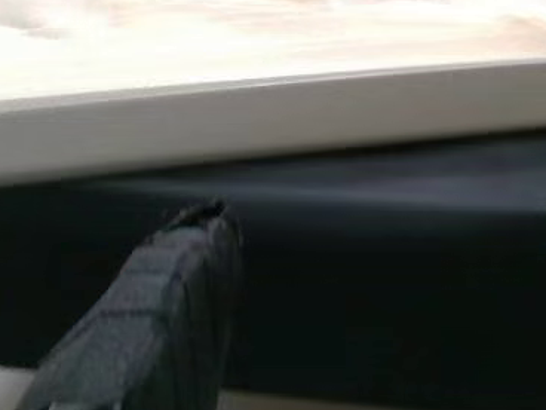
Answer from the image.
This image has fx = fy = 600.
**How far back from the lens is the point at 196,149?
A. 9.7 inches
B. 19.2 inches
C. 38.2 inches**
A

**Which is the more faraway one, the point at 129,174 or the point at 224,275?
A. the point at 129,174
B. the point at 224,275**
A

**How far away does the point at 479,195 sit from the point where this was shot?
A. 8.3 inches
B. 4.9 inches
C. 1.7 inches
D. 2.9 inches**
A

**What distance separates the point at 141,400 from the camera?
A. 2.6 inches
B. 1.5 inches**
A

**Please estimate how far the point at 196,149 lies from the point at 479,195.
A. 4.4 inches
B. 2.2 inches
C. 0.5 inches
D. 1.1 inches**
A

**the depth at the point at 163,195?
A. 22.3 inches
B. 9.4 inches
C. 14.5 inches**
B

